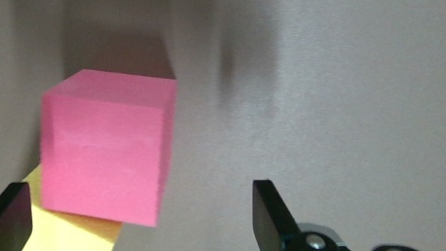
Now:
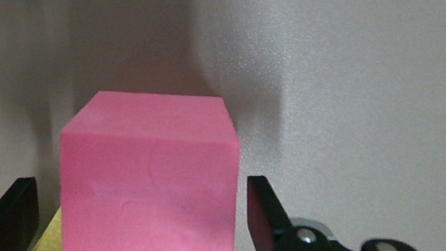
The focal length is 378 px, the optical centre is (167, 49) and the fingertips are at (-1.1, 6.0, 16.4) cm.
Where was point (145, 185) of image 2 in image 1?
[98, 135]
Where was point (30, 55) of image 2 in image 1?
[34, 38]
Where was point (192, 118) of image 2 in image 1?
[144, 92]
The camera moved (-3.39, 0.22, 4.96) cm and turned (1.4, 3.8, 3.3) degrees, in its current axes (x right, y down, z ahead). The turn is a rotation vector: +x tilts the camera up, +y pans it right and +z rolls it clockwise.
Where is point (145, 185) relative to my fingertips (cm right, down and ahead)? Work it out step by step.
In image 1: (98, 135)
Lens distortion: small
Corrected for the turn = (98, 135) rotated by (-1.4, -3.8, -3.3) degrees = (77, 151)
Shift in x = 77 − 145 = -68 px
Pixels from centre = 77 − 167 = -90 px
Depth = (focal length × move right − pixels from centre × move ahead) / shift = (378 × (-3.39) − (-90) × 4.96) / (-68) = (-1281.42 − (-446.4)) / (-68) = -835.02 / (-68) = 12.3 cm
Right of the camera = (x − centre x) × depth / focal length = (145 − 167) × 12.3 / 378 = -0.7 cm
Down from the camera = (y − centre y) × depth / focal length = (185 − 49) × 12.3 / 378 = 4.4 cm
From the fingertips = (right, down, depth) − fingertips = (-0.7, 4.4, 12.3) − (-1.1, 6.0, 16.4) = (0.4, -1.6, -4.1) cm
Would the fingertips close on that exact spot? no
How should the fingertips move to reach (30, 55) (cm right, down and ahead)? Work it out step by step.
In image 1: (34, 38)
Lens distortion: small
Corrected for the turn = (34, 38) rotated by (-1.4, -3.8, -3.3) degrees = (5, 56)
Shift in x = 5 − 30 = -25 px
Pixels from centre = 5 − 167 = -162 px
Depth = (focal length × move right − pixels from centre × move ahead) / shift = (378 × (-3.39) − (-162) × 4.96) / (-25) = (-1281.42 − (-803.52)) / (-25) = -477.9 / (-25) = 19.1 cm
Right of the camera = (x − centre x) × depth / focal length = (30 − 167) × 19.1 / 378 = -6.9 cm
Down from the camera = (y − centre y) × depth / focal length = (55 − 49) × 19.1 / 378 = 0.3 cm
From the fingertips = (right, down, depth) − fingertips = (-6.9, 0.3, 19.1) − (-1.1, 6.0, 16.4) = (-5.8, -5.7, 2.7) cm
Would the fingertips close on that exact spot? no
